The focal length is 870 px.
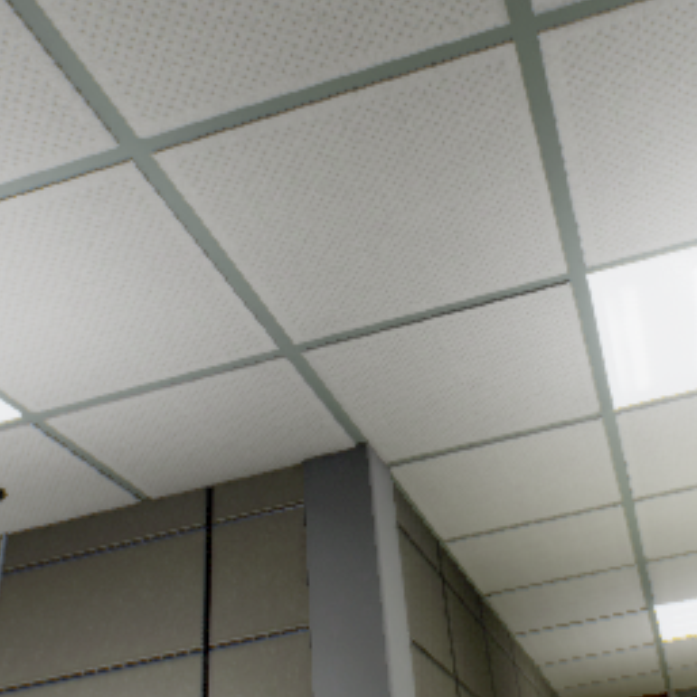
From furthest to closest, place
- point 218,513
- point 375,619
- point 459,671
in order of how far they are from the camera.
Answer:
point 459,671 → point 218,513 → point 375,619

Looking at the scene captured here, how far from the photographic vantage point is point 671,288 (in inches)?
112

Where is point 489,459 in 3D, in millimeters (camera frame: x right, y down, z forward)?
(636, 483, 3823)

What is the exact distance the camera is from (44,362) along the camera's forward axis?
2953 mm

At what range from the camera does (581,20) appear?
195cm

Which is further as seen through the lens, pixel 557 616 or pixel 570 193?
pixel 557 616

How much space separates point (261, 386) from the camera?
3178 millimetres

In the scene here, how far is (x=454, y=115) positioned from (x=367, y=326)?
0.95 m

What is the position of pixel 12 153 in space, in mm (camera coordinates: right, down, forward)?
(-822, -488, 2192)

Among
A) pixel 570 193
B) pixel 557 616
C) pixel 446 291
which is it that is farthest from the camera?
pixel 557 616

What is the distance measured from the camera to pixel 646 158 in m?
2.34

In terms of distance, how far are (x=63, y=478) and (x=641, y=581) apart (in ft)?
12.0

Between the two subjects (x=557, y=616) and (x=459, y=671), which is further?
(x=557, y=616)

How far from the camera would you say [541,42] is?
1996mm

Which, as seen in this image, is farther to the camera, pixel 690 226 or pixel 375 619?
pixel 375 619

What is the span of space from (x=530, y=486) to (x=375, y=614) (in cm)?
120

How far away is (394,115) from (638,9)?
63 centimetres

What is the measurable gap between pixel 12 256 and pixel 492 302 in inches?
57.8

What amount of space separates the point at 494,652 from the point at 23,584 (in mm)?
2910

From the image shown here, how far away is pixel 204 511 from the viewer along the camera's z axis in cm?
375

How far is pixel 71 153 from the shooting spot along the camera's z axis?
7.23 feet

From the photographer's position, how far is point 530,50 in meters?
2.03

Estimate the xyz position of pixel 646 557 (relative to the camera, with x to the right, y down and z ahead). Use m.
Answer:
(1.78, 1.22, 5.07)
